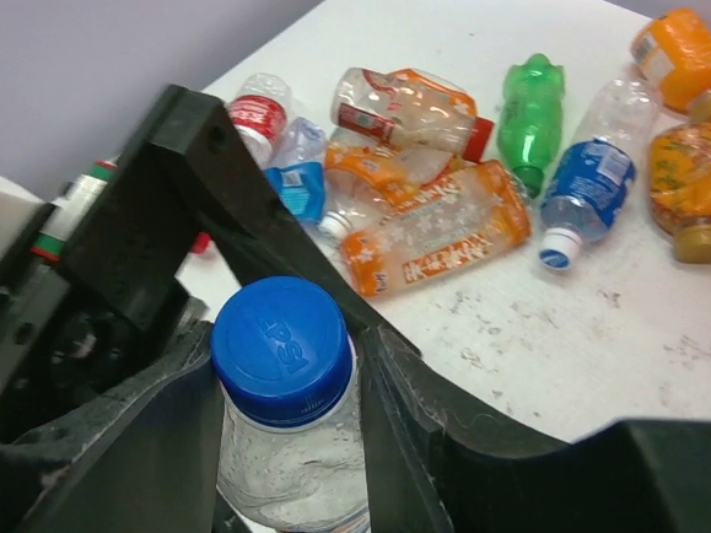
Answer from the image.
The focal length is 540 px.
Prompt: Check which of point <456, 66> and point <26, 328> is farther from the camera.
a: point <26, 328>
b: point <456, 66>
Response: b: point <456, 66>

Prompt: Check which of point <154, 9> and point <564, 260> is farther from the camera.
a: point <154, 9>
b: point <564, 260>
Response: a: point <154, 9>

Prompt: Check which of point <14, 354> and point <560, 1> is farther from the camera.
a: point <14, 354>
b: point <560, 1>
Response: b: point <560, 1>

